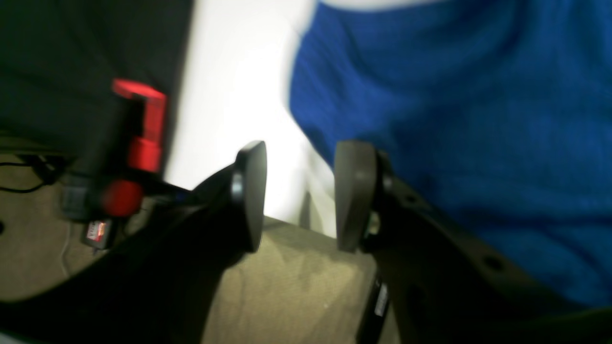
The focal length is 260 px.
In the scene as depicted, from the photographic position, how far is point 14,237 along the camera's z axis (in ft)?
3.514

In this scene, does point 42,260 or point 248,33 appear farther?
point 42,260

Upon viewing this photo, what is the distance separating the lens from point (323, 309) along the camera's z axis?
91.9cm

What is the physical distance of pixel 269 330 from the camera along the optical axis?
3.087ft

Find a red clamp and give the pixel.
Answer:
(153, 121)

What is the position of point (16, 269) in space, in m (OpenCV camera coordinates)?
(-1.255, 0.405, 1.074)

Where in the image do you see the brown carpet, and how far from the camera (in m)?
(297,286), 0.929 m

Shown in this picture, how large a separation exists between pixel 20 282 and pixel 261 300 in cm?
106.2

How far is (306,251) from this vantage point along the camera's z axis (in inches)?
36.43

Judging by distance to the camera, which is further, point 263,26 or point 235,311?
point 235,311

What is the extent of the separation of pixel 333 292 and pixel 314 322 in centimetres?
13.0

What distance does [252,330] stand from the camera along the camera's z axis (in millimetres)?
948

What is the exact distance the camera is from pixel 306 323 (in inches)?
36.45

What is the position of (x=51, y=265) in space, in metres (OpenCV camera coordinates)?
(-1.073, 0.376, 1.056)

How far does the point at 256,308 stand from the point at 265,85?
948mm

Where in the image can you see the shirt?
(454, 119)

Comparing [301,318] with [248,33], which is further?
[301,318]

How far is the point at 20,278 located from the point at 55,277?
178mm

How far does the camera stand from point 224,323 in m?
0.960

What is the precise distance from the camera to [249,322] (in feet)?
3.114
